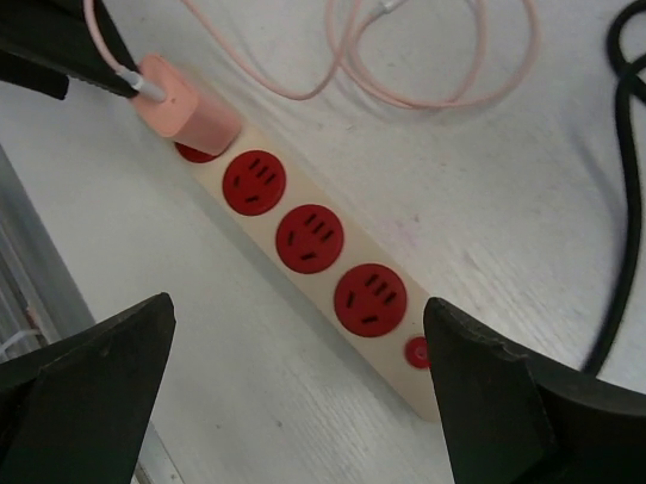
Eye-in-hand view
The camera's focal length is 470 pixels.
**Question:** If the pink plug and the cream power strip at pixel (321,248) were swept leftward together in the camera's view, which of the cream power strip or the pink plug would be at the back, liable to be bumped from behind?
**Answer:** the cream power strip

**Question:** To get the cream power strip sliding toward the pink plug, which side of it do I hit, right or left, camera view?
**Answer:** right

